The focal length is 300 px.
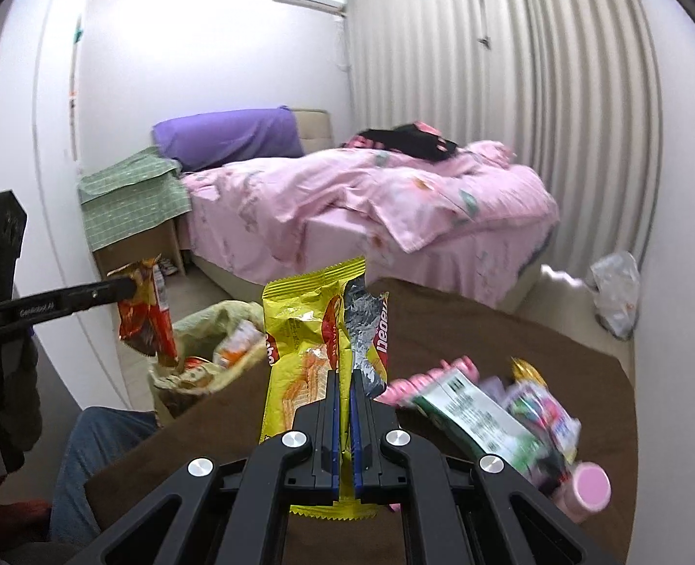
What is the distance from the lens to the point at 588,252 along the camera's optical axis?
63.03 inches

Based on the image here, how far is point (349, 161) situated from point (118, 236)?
4.892ft

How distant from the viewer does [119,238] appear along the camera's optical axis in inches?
55.75

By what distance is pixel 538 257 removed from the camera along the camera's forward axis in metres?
1.318

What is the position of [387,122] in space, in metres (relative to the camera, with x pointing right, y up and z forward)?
(0.373, 1.504, 2.518)

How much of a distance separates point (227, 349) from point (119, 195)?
161.9 cm

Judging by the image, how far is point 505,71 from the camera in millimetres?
1577

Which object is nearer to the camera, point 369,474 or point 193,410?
point 369,474

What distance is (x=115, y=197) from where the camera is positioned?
1335 mm

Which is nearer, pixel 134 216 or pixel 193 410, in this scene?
pixel 193 410

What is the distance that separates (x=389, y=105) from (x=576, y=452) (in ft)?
9.398

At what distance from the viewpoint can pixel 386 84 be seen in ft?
7.713

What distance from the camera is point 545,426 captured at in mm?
246

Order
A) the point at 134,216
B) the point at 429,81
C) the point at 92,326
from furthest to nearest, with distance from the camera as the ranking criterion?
the point at 429,81
the point at 134,216
the point at 92,326

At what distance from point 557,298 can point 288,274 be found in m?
1.595

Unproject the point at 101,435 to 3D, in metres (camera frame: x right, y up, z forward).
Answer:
(-0.411, -0.244, 0.325)

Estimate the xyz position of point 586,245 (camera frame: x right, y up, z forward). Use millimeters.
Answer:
(1666, 294, 1602)

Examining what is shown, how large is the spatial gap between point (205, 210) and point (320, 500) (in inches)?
62.71

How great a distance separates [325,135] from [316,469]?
288.6 cm

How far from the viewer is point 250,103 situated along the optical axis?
2110mm

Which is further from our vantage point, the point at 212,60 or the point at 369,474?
the point at 212,60

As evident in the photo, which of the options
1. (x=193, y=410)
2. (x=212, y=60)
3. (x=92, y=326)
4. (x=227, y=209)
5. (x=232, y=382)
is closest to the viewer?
(x=193, y=410)

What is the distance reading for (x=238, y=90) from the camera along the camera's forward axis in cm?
199.9
